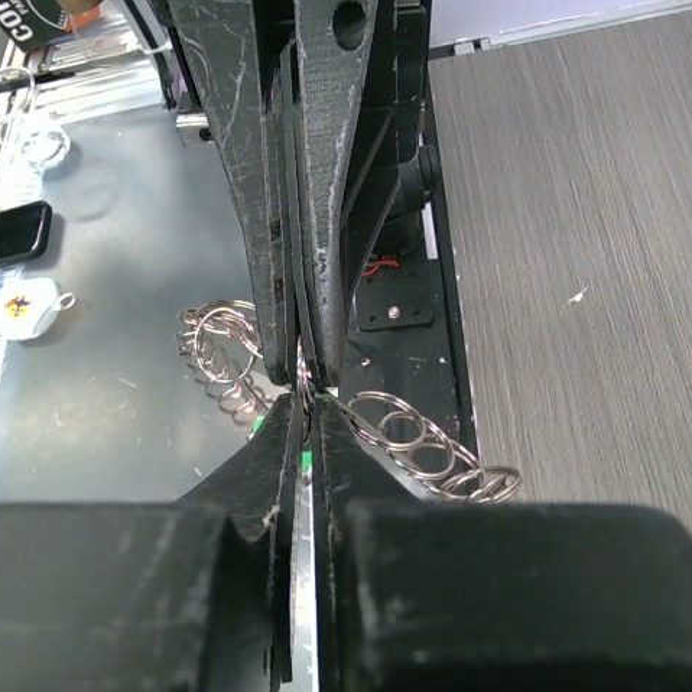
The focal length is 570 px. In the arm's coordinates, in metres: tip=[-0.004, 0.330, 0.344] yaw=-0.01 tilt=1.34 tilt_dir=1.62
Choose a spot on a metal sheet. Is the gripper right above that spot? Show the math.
Metal sheet: pixel (104, 416)
Spot straight below the gripper: (306, 412)
Offset right in the picture ≈ -0.284 m
Offset up in the picture ≈ 0.126 m
Picture right, in the arm's axes = (cos(yaw), sin(yaw)) = (cos(-0.01), sin(-0.01)) = (1.000, -0.010)
Picture up, in the arm's axes = (-sin(yaw), cos(yaw)) = (0.010, 1.000)
Move = offset right × picture right + offset up × picture up = -0.284 × (1.000, -0.010) + 0.126 × (0.010, 1.000) = (-0.283, 0.129) m
Goal = tip + move = (-0.004, 0.330) + (-0.283, 0.129) = (-0.287, 0.459) m
Length of the move = √((-0.283)² + 0.129²) = 0.311 m
Lined up (within 0.02 m)? 0.311 ≥ 0.02, so no
